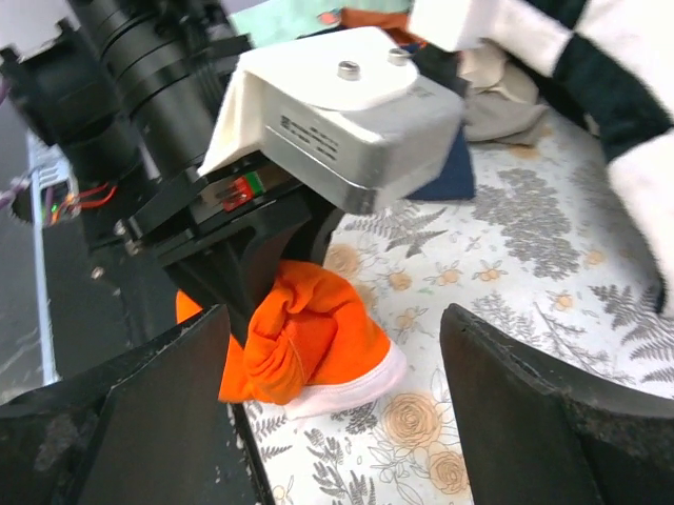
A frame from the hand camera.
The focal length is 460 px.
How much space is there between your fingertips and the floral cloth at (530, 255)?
That's about 30.6 cm.
